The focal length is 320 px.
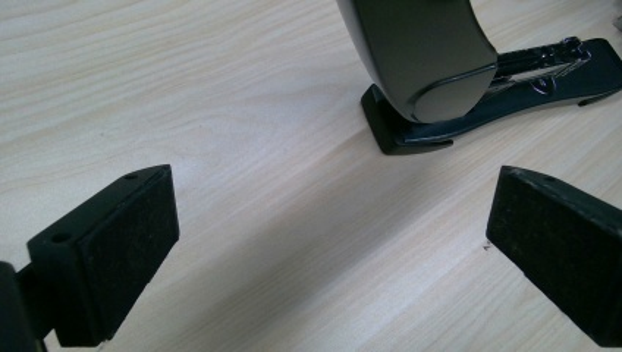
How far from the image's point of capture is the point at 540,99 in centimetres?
22.4

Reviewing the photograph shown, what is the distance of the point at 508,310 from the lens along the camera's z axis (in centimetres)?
18.3

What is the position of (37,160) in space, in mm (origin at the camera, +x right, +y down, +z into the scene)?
(-141, -8, 162)

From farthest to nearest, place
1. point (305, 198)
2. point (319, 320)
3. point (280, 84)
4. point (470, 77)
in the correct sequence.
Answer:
point (280, 84) > point (305, 198) > point (319, 320) > point (470, 77)

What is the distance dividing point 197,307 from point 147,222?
3.67 inches

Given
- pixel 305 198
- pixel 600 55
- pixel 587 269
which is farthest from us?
pixel 600 55

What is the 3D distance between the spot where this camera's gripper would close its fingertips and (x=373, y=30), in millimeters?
49

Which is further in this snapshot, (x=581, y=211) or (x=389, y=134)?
(x=389, y=134)

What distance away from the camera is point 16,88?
0.172m

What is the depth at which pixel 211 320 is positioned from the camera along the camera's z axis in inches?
6.03

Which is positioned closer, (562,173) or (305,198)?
(305,198)

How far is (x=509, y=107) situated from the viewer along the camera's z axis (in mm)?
216

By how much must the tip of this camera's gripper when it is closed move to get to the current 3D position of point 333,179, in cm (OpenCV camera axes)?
(0.4, 0.0, 7.8)

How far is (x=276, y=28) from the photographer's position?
0.718 feet

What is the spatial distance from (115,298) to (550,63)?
0.250 metres

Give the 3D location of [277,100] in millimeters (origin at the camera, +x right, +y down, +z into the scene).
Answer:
(-21, -48, 200)

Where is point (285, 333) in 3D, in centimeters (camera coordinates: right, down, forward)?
(-1.3, 7.8, 15.7)

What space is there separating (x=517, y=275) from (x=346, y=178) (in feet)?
0.391

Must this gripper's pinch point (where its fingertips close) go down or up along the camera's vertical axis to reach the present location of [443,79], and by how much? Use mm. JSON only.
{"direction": "up", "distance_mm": 39}

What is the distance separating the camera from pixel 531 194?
0.255ft

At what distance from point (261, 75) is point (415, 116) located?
0.105 metres

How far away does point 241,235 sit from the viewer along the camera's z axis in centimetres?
16.9

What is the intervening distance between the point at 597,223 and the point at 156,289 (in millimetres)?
166

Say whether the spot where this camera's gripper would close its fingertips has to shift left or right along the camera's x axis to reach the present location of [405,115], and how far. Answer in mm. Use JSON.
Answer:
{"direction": "right", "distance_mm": 34}

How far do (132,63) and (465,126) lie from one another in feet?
0.691

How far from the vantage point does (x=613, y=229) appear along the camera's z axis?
0.061 metres

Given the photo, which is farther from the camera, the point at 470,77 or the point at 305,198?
the point at 305,198
